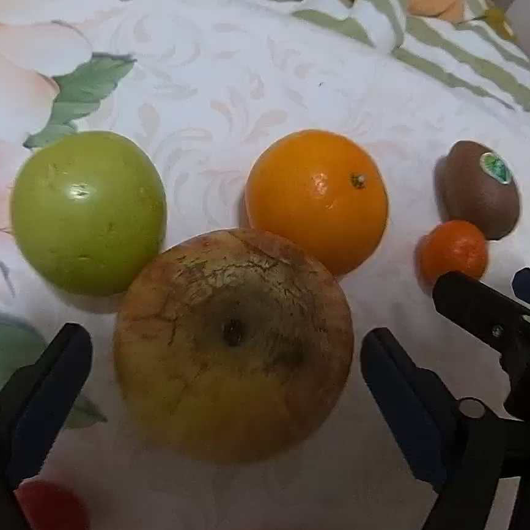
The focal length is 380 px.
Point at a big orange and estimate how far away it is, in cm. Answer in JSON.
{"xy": [316, 191], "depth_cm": 12.5}
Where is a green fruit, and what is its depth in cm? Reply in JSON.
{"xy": [89, 199], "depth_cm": 10.3}
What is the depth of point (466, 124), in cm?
23.7
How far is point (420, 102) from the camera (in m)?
0.227
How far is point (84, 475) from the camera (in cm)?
11.3
